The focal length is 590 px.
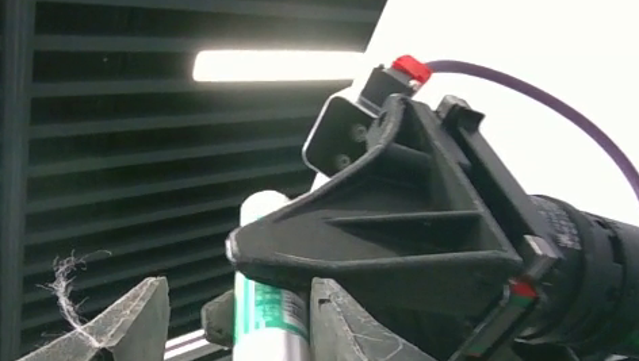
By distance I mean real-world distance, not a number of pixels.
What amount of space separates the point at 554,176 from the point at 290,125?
8.438 ft

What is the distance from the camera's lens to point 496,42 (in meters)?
0.682

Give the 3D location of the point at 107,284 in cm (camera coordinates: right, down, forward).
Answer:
(-114.4, 56.2, 304.8)

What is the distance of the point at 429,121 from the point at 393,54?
22.23 inches

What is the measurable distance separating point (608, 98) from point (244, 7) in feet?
6.528

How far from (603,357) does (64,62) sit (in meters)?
2.234

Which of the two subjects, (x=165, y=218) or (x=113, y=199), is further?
(x=165, y=218)

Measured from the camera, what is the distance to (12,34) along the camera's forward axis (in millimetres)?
1883

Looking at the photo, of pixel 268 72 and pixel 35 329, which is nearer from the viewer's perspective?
pixel 268 72

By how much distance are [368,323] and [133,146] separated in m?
2.687

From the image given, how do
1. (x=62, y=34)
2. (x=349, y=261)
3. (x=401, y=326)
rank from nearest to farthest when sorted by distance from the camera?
(x=349, y=261) → (x=401, y=326) → (x=62, y=34)

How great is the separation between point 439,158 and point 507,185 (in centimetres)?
2.6

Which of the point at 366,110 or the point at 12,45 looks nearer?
the point at 366,110

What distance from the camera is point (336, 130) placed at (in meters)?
0.304

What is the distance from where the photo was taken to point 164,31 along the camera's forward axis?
2.319 metres

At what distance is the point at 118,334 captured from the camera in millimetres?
97

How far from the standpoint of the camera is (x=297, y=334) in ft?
0.486

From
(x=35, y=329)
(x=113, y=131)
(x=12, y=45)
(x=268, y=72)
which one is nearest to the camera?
(x=12, y=45)

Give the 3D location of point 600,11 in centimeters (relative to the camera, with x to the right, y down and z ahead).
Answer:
(26.9, -16.2, 60.2)

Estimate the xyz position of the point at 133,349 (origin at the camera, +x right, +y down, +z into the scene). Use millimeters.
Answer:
(-32, 29, 96)

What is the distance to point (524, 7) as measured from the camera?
656 millimetres

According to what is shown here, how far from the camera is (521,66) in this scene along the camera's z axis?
2.181 feet

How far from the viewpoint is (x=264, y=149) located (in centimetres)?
315.4
